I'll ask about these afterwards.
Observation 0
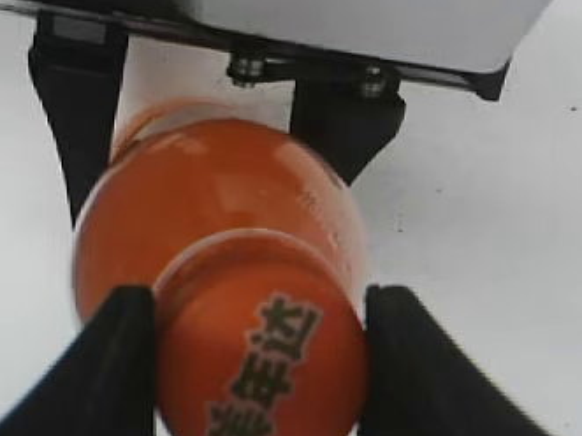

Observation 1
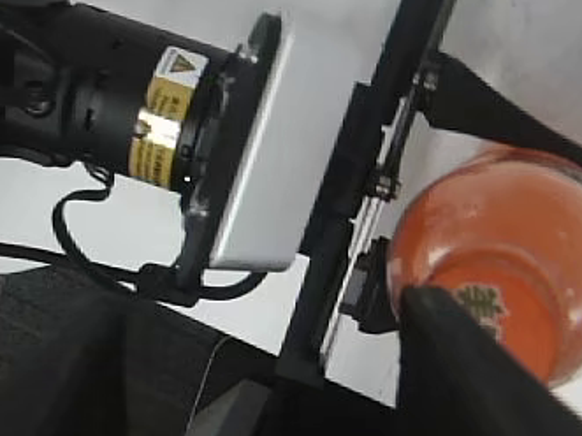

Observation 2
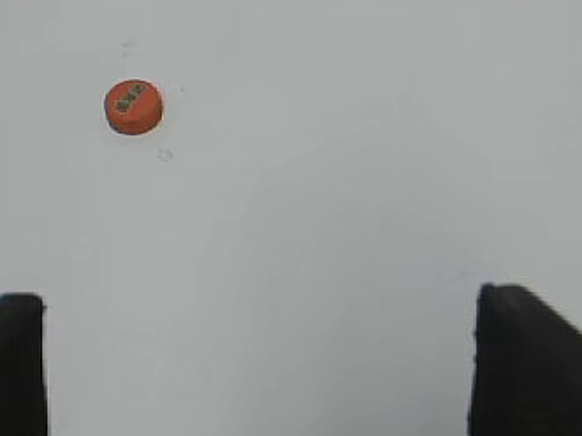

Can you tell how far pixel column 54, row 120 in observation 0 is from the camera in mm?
approximately 240 mm

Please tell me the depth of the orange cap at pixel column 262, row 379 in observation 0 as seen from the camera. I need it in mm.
approximately 112 mm

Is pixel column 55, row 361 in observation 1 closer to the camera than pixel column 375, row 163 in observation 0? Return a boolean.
true

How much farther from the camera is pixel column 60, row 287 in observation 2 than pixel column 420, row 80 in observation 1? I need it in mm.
79 mm

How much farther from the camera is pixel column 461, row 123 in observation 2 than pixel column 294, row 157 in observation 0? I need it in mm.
261 mm

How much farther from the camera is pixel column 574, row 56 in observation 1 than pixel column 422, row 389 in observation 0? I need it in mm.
296 mm

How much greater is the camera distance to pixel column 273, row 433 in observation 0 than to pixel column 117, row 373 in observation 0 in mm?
approximately 20 mm

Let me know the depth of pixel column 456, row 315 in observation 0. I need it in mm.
approximately 374 mm

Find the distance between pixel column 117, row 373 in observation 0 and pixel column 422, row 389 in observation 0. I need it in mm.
approximately 32 mm

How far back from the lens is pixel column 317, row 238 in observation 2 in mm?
approximately 396 mm

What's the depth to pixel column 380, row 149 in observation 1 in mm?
approximately 298 mm

